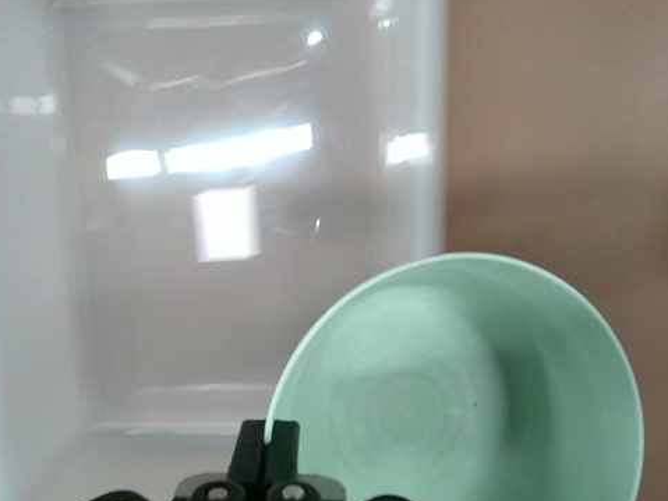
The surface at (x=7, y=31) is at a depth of 12.5 inches.
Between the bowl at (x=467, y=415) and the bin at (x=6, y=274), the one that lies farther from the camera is the bin.
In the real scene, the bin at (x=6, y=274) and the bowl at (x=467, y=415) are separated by 10.6 inches, point to point.
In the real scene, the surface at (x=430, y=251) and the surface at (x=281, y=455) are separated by 9.6 inches, point to point.
